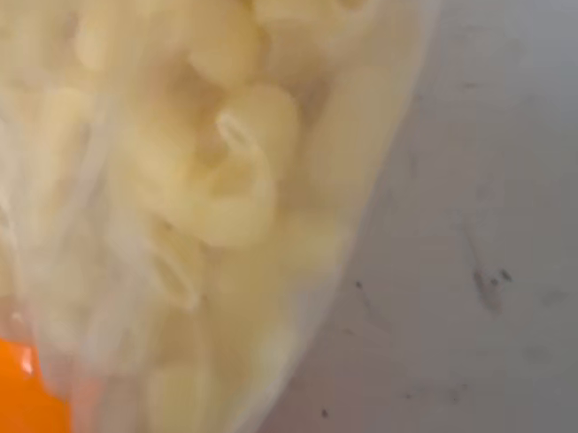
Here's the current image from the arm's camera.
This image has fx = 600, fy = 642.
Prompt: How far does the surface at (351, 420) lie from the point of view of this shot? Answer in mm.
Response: approx. 147 mm

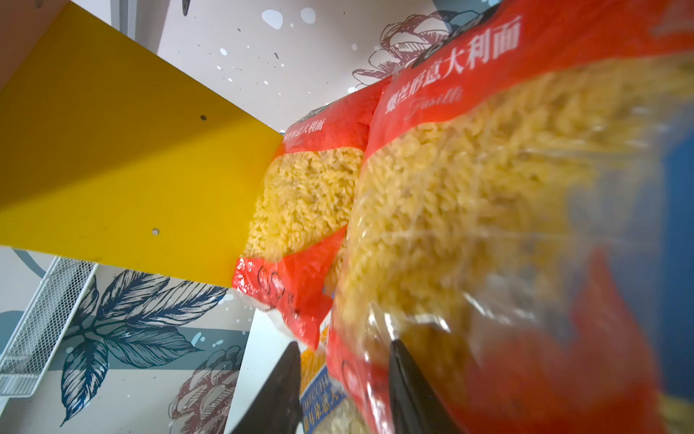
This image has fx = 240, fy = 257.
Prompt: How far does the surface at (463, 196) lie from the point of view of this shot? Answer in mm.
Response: approx. 95 mm

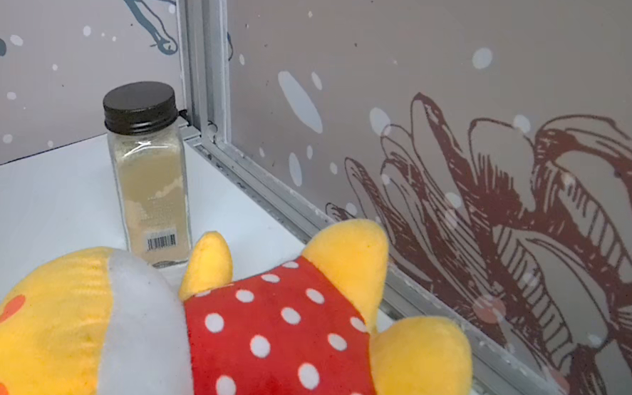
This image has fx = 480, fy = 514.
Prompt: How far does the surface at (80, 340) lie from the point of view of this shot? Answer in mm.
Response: approx. 146 mm

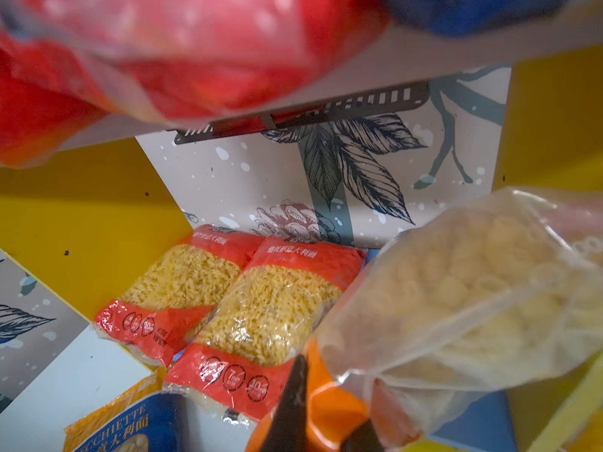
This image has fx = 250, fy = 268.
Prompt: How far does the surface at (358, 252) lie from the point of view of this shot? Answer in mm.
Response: approx. 336 mm

